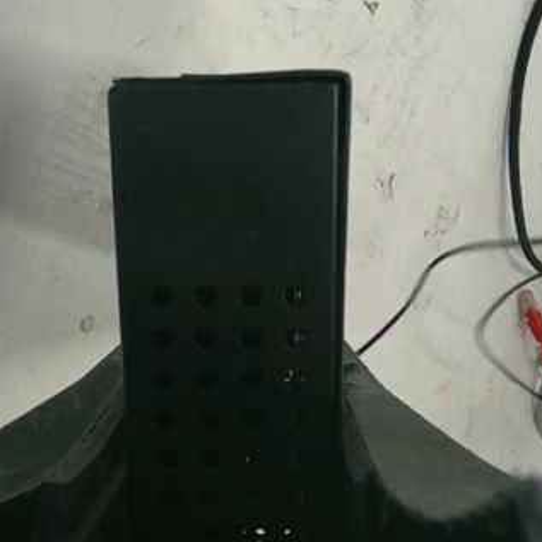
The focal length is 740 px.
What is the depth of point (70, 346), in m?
0.282
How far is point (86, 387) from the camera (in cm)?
10.5
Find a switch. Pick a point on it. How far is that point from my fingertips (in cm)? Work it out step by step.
Where the fingertips would meet: at (243, 338), depth ~ 14.9 cm
Switch: at (229, 229), depth ~ 9.6 cm
Forward = object depth - fingertip depth = 9.6 - 14.9 = -5.3 cm
Right of the fingertips ~ 0.0 cm
Down from the fingertips ~ -2.0 cm
Straight-line distance = sqrt(forward**2 + right**2 + down**2) = sqrt((-5.3)**2 + 0.0**2 + (-2.0)**2) = 5.7 cm
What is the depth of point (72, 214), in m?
0.267
